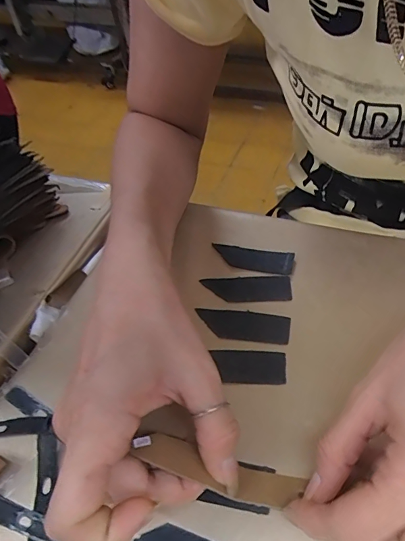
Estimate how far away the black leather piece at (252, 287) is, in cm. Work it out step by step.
Opposite edges: (200, 283), (290, 280)
True span ≈ 6.6 cm
Apparent span = √((290 − 200)² + (283 − 280)²) = 90 px
Focal length ≈ 410 px
Depth = focal length × true span / apparent span = 410 × 6.6 / 90 = 30.1 cm
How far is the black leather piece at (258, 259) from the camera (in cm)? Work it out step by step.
Opposite edges: (217, 253), (295, 263)
True span ≈ 6.1 cm
Apparent span = √((295 − 217)² + (263 − 253)²) = 79 px
Depth = focal length × true span / apparent span = 410 × 6.1 / 79 = 31.7 cm
